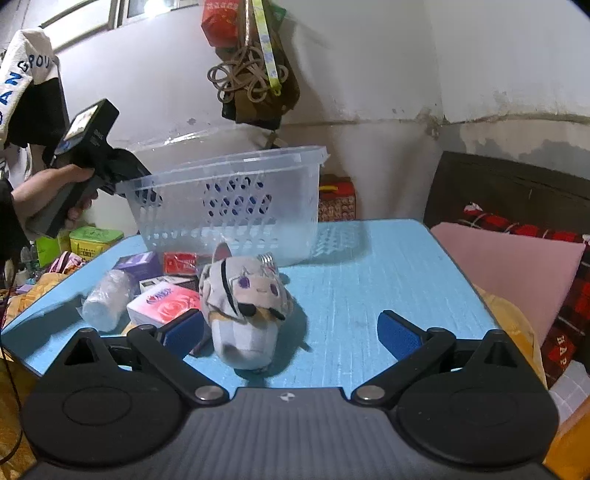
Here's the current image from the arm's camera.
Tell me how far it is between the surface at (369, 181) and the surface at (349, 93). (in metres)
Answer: about 0.408 m
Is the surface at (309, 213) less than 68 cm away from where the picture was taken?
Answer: yes
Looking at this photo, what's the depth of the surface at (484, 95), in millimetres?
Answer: about 782 mm
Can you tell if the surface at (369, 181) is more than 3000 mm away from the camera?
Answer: no
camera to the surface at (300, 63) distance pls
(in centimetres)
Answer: about 98.3 cm
